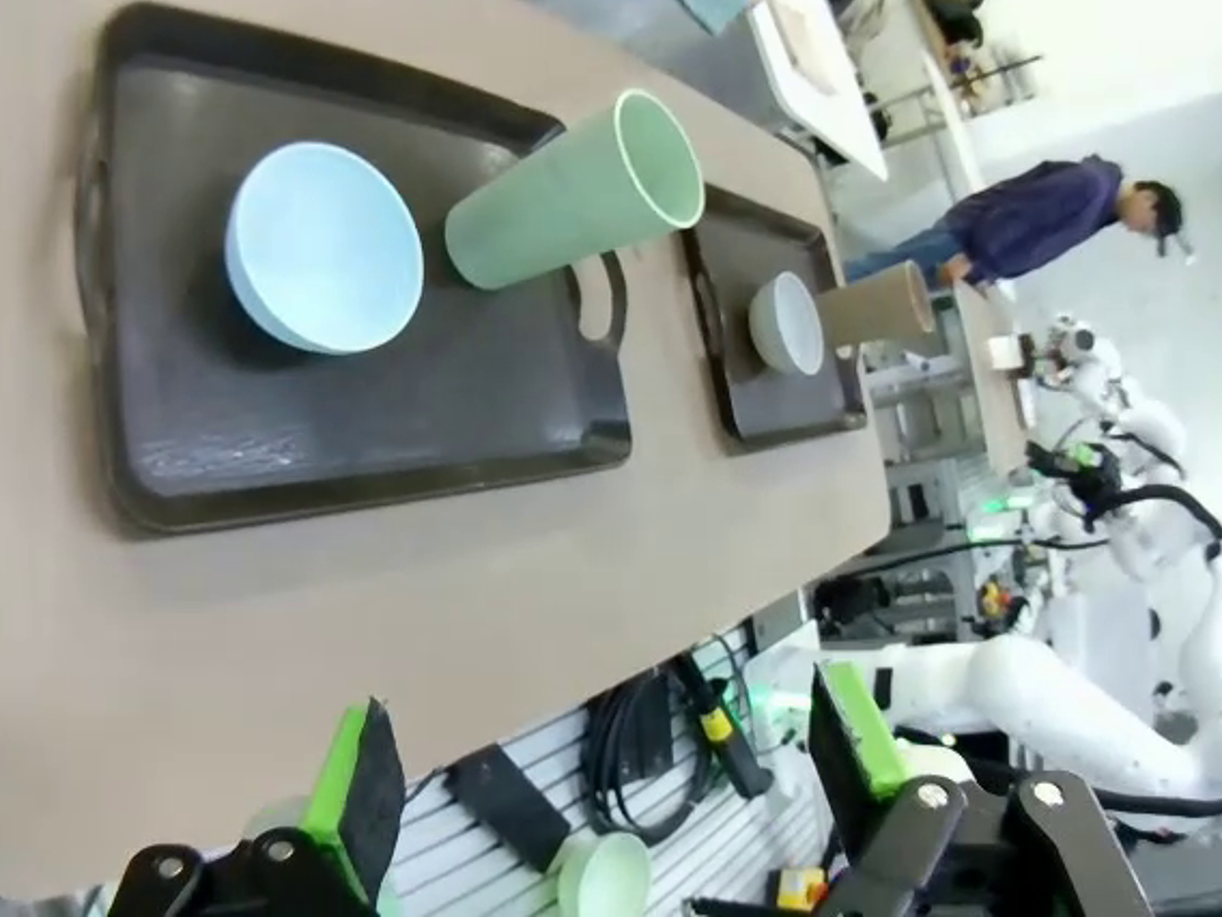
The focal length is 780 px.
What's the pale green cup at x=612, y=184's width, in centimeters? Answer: 7.6 cm
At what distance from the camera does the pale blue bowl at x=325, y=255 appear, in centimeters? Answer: 42.5 cm
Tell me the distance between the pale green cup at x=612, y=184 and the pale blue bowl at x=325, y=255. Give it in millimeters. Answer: 170 mm
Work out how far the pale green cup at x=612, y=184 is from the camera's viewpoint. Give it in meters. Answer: 0.442 m
